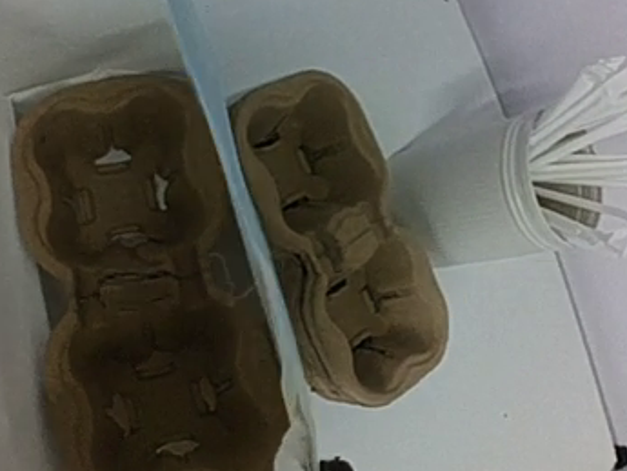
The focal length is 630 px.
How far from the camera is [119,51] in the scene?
331 millimetres

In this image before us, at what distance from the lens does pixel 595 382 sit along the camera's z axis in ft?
2.249

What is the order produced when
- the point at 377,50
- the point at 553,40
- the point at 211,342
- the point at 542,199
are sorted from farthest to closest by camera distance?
the point at 553,40 > the point at 377,50 > the point at 542,199 > the point at 211,342

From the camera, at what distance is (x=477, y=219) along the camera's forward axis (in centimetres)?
43.3

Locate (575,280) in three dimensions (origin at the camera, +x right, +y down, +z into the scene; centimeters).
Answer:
(30.8, 5.8, 69.6)

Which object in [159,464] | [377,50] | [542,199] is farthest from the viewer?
[377,50]

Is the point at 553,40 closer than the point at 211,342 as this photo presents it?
No

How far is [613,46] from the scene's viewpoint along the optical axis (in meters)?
0.543

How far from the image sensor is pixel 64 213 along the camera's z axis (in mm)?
304

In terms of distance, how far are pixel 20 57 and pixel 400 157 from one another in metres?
0.310

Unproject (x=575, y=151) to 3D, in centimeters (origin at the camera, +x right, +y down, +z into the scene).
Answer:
(20.1, -6.1, 44.8)

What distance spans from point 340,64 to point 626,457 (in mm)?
640

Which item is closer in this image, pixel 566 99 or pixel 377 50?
pixel 566 99

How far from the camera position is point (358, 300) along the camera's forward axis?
17.13 inches

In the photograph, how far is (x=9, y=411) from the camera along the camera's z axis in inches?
11.66

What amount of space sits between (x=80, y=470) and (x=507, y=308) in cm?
44.8

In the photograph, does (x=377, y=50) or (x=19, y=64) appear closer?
(x=19, y=64)

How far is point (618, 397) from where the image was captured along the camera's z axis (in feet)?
2.348

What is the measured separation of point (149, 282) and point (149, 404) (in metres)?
0.062

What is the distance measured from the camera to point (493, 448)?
565mm

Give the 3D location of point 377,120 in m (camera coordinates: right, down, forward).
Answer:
(0.054, -0.097, 0.523)

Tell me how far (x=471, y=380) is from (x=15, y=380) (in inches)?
15.72

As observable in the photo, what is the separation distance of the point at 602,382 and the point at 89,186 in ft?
2.207
